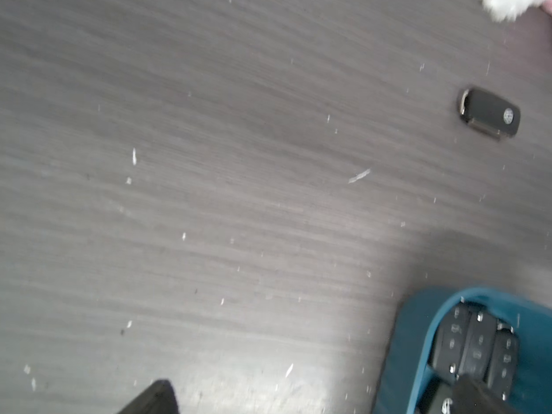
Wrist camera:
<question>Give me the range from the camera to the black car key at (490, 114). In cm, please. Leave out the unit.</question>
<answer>29.6</answer>
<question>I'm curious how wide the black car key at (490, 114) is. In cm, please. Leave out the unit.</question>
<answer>3.9</answer>
